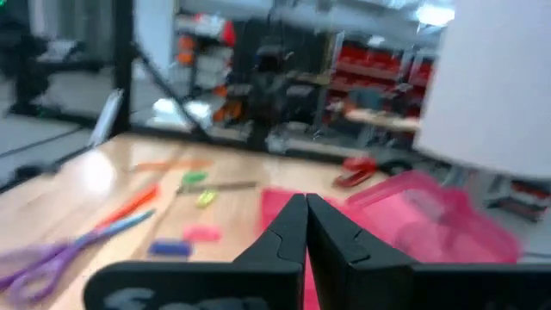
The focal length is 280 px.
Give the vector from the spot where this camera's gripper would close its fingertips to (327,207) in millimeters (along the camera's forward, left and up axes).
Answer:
(-18, -6, 2)

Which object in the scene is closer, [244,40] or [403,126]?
[403,126]

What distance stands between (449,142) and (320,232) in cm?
30.6

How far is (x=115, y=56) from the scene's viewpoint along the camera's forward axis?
66.6 centimetres

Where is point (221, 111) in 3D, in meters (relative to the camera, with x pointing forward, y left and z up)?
(3.352, 0.670, 0.548)

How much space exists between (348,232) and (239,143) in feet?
2.309

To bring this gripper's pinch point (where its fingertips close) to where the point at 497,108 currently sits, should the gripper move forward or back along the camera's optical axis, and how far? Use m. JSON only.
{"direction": "forward", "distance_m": 0.173}

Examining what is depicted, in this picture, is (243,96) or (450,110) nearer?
(450,110)

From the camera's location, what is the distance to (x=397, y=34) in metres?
4.242

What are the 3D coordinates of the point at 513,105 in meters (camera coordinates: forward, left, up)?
(0.274, -0.234, 0.051)

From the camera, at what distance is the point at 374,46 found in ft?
13.923

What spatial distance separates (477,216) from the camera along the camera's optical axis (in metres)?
0.344

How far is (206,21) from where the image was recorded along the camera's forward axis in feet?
8.572

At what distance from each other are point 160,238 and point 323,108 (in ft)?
13.910

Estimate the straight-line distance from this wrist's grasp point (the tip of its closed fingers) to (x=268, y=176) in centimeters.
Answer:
52.5

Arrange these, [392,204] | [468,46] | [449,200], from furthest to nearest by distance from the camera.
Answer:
[392,204]
[449,200]
[468,46]

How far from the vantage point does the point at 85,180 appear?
473mm

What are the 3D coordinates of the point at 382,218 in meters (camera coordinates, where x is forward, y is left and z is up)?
(0.455, -0.172, -0.100)

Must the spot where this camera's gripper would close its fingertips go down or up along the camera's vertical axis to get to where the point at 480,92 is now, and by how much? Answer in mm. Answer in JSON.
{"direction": "up", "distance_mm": 87}

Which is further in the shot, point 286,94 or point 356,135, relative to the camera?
point 356,135

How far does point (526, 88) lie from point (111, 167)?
62.8 cm

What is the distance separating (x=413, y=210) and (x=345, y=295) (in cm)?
43.5

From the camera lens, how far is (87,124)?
0.732 meters

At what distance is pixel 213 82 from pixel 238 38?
0.759 meters

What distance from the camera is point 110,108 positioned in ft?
2.216

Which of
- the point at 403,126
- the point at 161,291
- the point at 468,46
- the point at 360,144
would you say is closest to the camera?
the point at 161,291

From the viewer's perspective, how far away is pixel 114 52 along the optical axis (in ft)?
2.177
